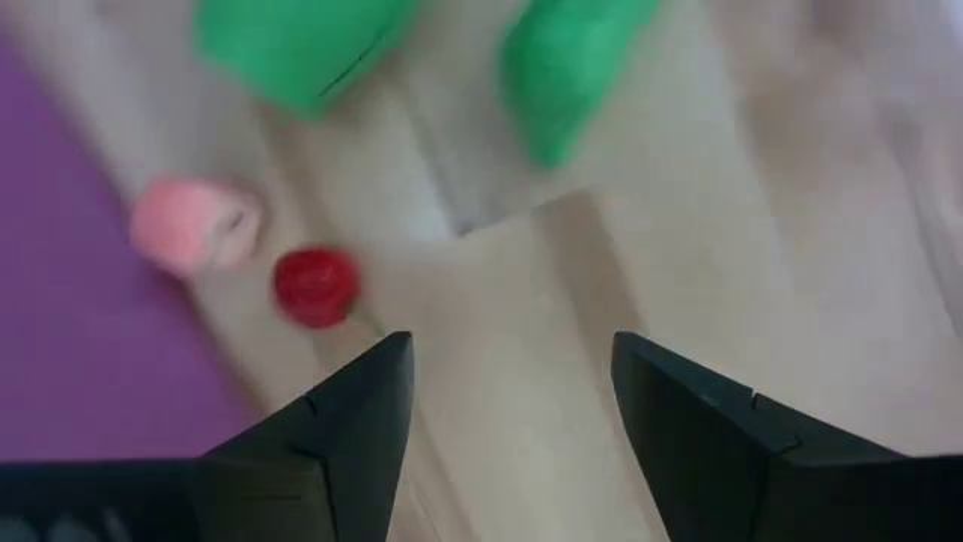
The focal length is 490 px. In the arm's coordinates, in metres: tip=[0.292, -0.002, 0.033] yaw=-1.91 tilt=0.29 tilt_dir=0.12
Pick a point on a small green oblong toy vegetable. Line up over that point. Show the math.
Small green oblong toy vegetable: pixel (569, 39)
Where the gripper would land: (535, 319)
Gap right in the image ≈ 0.009 m
Gap up in the image ≈ 0.072 m
Image right, in the arm's axes = (cos(yaw), sin(yaw)) = (cos(-1.91), sin(-1.91)) = (-0.333, -0.943)
Image up, in the arm's axes = (-sin(yaw), cos(yaw)) = (0.943, -0.333)
Move = gap right × image right + gap up × image up = 0.009 × (-0.333, -0.943) + 0.072 × (0.943, -0.333) = (0.065, -0.032) m
Target = tip + move = (0.292, -0.002) + (0.065, -0.032) = (0.357, -0.034) m
Length of the move = √(0.065² + (-0.032)²) = 0.072 m
Lined up before moving (within 0.02 m)? 0.072 ≥ 0.02, so no
